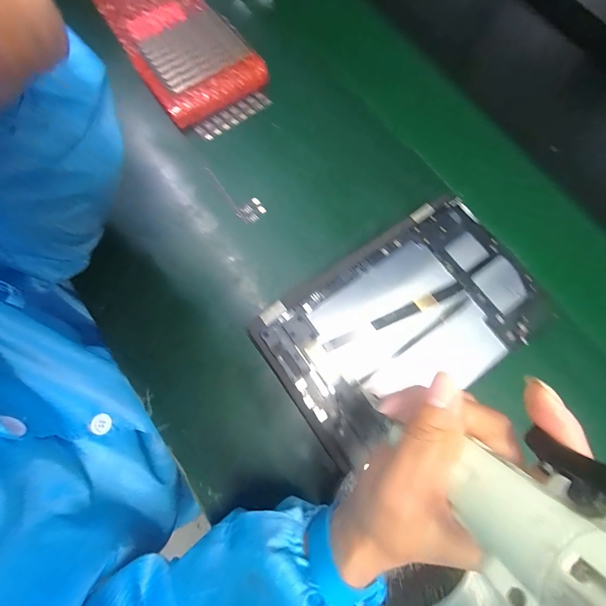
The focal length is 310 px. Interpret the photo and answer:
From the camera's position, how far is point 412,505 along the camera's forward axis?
0.13 metres

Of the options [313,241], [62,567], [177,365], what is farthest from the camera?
[313,241]

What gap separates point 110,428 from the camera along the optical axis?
12.58 inches

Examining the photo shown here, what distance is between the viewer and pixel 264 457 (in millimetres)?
283

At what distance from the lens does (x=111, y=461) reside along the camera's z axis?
0.31 m

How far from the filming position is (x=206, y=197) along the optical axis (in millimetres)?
348

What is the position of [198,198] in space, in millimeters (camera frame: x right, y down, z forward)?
(-116, -115, 348)

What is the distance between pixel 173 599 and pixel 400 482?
0.20 metres

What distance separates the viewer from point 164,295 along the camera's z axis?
0.33 metres

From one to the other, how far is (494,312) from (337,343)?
149 millimetres

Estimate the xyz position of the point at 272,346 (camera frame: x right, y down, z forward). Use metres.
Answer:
(-0.028, 0.039, 0.282)

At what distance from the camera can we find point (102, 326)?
1.011ft

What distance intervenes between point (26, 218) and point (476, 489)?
288 mm

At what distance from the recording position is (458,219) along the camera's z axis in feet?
1.02

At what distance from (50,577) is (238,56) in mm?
497

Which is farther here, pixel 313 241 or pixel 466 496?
pixel 313 241

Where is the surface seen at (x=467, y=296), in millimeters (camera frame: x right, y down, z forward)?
(153, -6, 293)

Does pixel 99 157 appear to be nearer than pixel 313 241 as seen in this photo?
Yes

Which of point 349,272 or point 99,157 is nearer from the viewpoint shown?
point 99,157

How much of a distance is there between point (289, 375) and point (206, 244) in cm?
16.8

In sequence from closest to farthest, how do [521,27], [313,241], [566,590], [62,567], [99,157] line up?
[566,590] → [99,157] → [62,567] → [313,241] → [521,27]

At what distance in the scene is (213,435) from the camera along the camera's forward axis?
0.943ft

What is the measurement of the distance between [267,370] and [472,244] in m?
0.23
